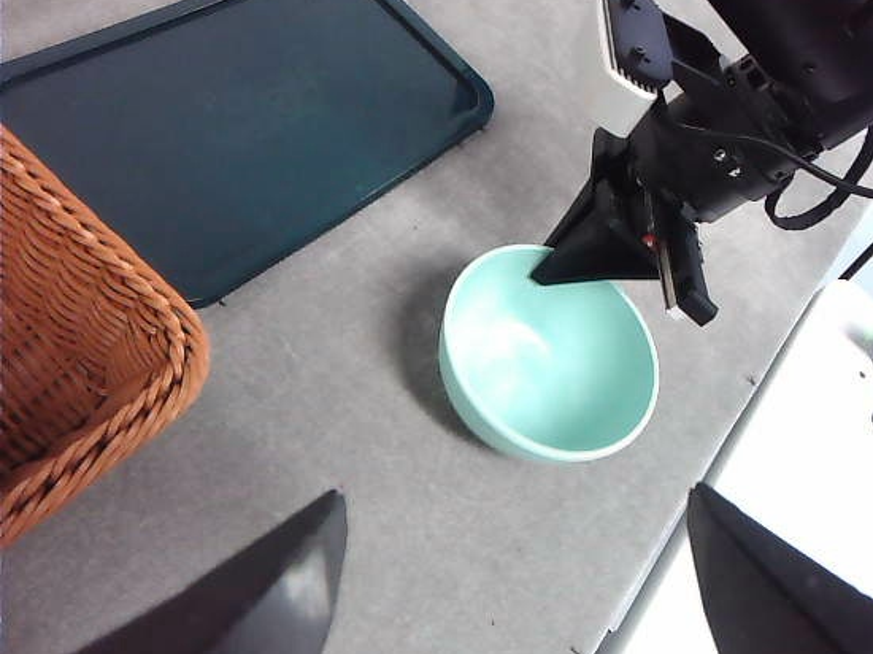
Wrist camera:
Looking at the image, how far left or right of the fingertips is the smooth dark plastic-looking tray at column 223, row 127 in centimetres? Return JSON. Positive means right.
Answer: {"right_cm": -17}
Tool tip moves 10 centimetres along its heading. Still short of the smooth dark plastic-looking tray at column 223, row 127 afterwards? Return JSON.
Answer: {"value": true}
